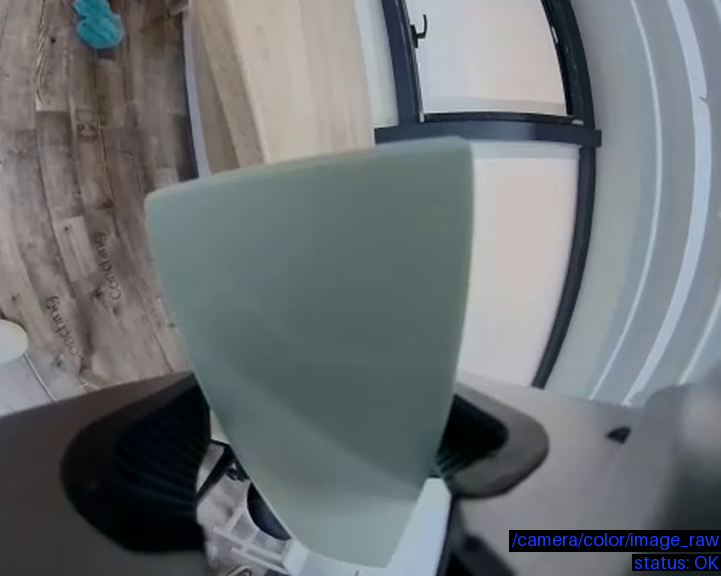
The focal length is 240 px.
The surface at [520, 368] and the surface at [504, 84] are 61.2 inches apart.
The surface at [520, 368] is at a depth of 56.7 inches.
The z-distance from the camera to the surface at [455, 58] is 30.7 inches.
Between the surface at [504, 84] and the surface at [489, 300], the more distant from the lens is the surface at [489, 300].
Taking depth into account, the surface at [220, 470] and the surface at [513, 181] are 70.1 inches apart.
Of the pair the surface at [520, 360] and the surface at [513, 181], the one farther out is the surface at [520, 360].
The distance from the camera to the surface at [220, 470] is 30.9 inches.
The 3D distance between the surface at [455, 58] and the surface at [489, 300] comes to 46.3 inches.
